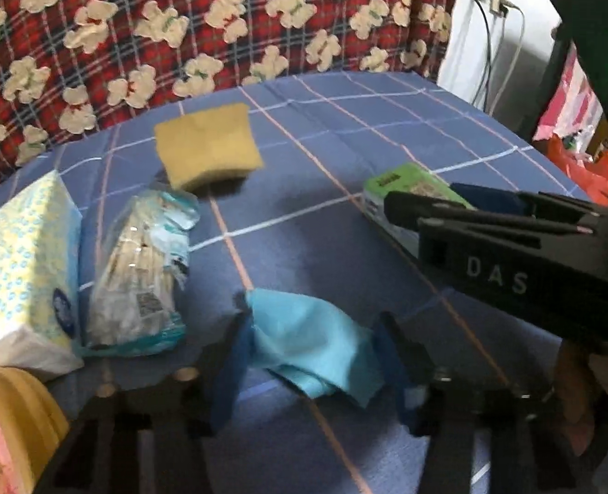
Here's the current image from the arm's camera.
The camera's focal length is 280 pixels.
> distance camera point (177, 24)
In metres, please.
0.256 metres
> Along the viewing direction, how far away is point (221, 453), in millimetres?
91 millimetres
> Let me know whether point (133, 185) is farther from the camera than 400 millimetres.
No
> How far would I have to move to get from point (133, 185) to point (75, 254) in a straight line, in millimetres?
84 millimetres
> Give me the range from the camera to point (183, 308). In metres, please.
0.136 metres
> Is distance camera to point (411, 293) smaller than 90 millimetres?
No
